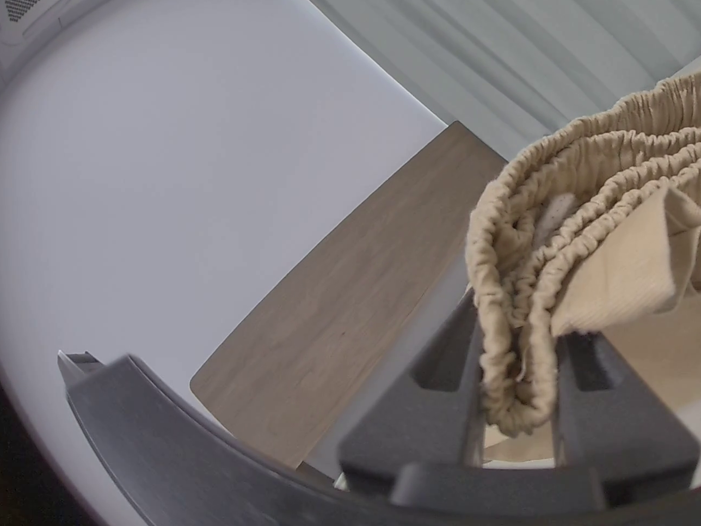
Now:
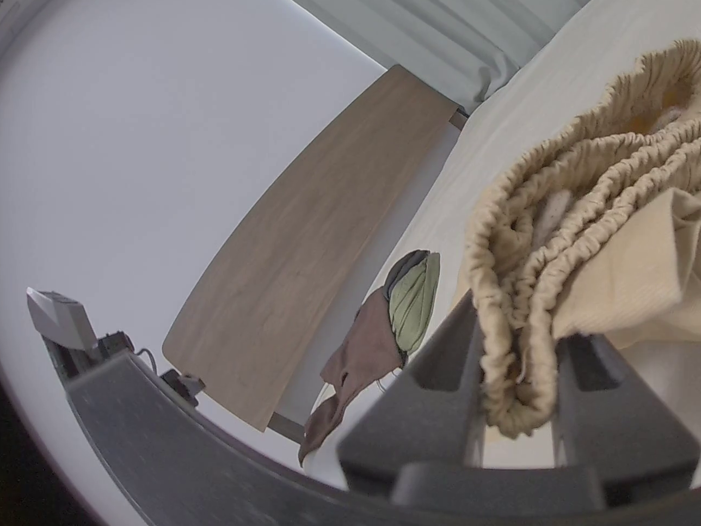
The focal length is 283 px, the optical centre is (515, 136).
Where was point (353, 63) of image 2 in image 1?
[415, 119]
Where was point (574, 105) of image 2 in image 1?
hidden
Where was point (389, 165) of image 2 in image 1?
[445, 229]
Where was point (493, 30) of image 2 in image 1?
[561, 100]
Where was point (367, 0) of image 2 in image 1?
[433, 56]
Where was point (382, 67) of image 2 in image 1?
[443, 123]
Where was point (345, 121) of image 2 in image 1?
[404, 178]
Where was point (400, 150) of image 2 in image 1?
[456, 213]
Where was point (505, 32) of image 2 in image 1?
[573, 103]
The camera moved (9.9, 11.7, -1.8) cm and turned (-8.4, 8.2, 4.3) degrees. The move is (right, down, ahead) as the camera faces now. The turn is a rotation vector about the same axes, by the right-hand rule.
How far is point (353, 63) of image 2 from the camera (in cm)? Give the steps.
In image 1: (415, 119)
Lens distortion: too large to triangulate
Depth ≈ 126.3 cm
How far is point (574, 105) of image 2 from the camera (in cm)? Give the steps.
In image 1: hidden, so can't triangulate
Depth ≈ 43.8 cm
